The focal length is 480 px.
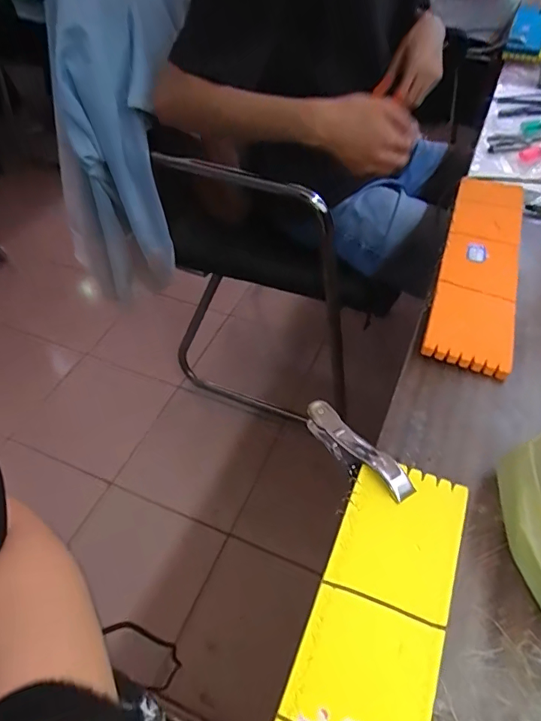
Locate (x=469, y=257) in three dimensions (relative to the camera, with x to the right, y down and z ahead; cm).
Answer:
(22.9, -11.9, 55.4)

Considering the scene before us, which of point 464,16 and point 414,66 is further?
point 464,16

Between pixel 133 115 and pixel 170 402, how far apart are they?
721 millimetres

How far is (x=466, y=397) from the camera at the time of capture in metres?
0.441

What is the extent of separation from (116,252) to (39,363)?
0.560 metres

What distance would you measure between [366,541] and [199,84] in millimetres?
631

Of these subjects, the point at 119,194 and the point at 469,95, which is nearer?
the point at 119,194

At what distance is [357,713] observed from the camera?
10.81 inches

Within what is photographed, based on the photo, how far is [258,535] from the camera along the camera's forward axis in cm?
103.8

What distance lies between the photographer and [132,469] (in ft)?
3.780

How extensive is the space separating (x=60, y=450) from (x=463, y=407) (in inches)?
39.03

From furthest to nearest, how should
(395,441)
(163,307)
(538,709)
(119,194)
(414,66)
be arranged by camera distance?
(163,307) → (119,194) → (414,66) → (395,441) → (538,709)

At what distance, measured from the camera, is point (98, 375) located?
56.35 inches

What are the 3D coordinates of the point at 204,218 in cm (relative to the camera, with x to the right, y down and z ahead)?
(-12.6, -26.9, 91.5)

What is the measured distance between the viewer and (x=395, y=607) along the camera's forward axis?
31.2 cm

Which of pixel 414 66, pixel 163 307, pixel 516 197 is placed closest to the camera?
pixel 516 197

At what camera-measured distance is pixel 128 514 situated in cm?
111.8

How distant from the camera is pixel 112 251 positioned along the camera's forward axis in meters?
1.159

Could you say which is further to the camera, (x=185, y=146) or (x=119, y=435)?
(x=119, y=435)

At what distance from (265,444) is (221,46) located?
840 millimetres

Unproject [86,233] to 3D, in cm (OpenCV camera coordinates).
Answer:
(-45.5, -31.3, 118.9)

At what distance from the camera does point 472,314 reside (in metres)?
0.495

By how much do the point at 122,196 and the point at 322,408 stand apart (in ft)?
2.244
